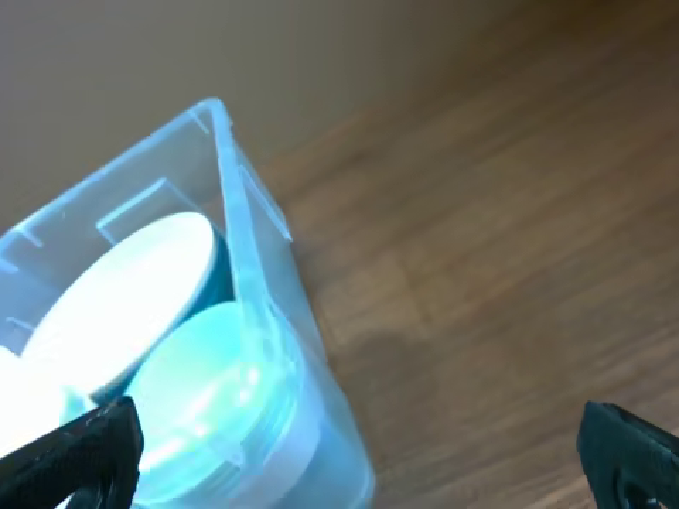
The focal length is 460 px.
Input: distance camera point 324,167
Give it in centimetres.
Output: 53.1 centimetres.
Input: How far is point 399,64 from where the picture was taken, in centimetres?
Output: 57.1 centimetres.
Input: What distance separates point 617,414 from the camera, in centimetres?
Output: 8.1 centimetres.
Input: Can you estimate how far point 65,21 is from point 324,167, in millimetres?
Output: 298 millimetres.
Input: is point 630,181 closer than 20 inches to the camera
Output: Yes.
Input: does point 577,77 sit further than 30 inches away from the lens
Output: No.
